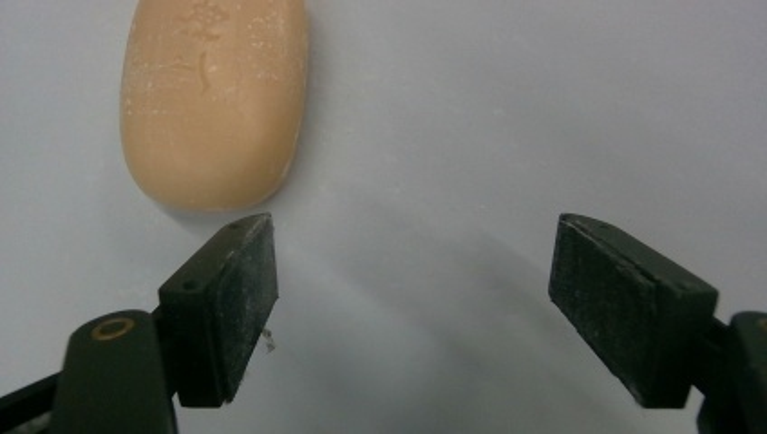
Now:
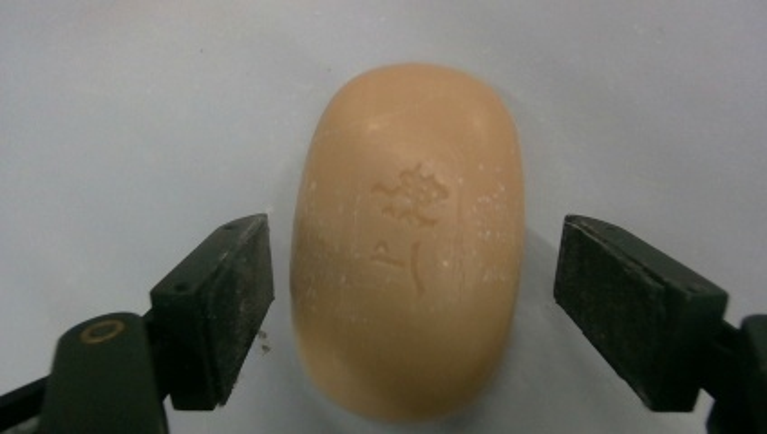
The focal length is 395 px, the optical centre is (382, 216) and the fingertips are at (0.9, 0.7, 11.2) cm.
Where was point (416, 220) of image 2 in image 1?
[204, 37]
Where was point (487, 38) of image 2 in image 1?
out of view
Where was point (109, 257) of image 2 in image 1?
out of view
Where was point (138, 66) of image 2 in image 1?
out of view
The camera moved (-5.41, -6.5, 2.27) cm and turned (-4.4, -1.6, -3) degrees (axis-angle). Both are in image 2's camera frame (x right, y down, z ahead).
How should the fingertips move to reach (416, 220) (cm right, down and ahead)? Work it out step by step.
In image 1: (204, 37)
Lens distortion: small
With the camera's turn undone = (204, 37) rotated by (4.4, 1.6, 3) degrees = (221, -8)
Disparity in y = -8 - 220 = -228 px
Pixels from centre = -8 - 216 = -224 px
Depth = (focal length * move down - pixels from centre * move ahead) / disparity = (395 * (-6.5) - (-224) * 2.27) / (-228) = (-2567.5 - (-508.48)) / (-228) = -2059.02 / (-228) = 9.0 cm
Right of the camera = (x - centre x) * depth / focal length = (416 - 382) * 9.0 / 395 = 0.8 cm
Down from the camera = (y - centre y) * depth / focal length = (220 - 216) * 9.0 / 395 = 0.1 cm
From the fingertips = (right, down, depth) - fingertips = (0.8, 0.1, 9.0) - (0.9, 0.7, 11.2) = (-0.1, -0.6, -2.2) cm
Between the fingers? maybe
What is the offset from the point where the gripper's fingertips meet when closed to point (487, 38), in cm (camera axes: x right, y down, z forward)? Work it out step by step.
In image 1: out of view, so can't triangulate
Depth ~ 11.8 cm
Right of the camera = (x - centre x) * depth / focal length = (487 - 382) * 11.8 / 395 = 3.1 cm
Down from the camera = (y - centre y) * depth / focal length = (38 - 216) * 11.8 / 395 = -5.3 cm
From the fingertips = (right, down, depth) - fingertips = (3.1, -5.3, 11.8) - (0.9, 0.7, 11.2) = (2.2, -6.0, 0.6) cm
Between the fingers? no
